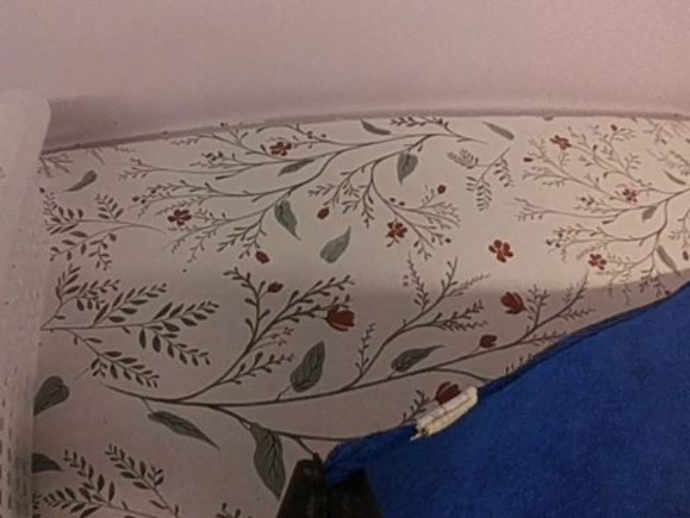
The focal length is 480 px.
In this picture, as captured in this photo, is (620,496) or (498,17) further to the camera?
(498,17)

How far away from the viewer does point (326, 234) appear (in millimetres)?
303

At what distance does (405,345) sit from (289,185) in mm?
138

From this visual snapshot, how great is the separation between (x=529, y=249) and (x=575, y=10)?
0.719 feet

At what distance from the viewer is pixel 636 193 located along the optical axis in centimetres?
34.7

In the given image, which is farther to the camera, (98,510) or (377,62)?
(377,62)

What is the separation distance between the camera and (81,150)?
33.8cm

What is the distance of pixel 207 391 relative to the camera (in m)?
0.237

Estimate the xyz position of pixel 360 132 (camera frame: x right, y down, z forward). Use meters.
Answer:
(0.012, -0.099, 0.363)

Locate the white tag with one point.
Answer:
(447, 412)

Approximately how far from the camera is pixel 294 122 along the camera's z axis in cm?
36.6

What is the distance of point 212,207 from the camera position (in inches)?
12.19

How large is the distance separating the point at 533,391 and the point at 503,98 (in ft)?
0.904

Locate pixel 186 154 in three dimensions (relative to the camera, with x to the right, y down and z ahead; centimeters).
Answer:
(-11.8, -7.8, 33.8)

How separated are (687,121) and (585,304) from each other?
327 mm

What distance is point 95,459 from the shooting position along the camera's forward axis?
208 mm

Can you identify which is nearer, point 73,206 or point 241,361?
point 241,361

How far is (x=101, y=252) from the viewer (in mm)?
282
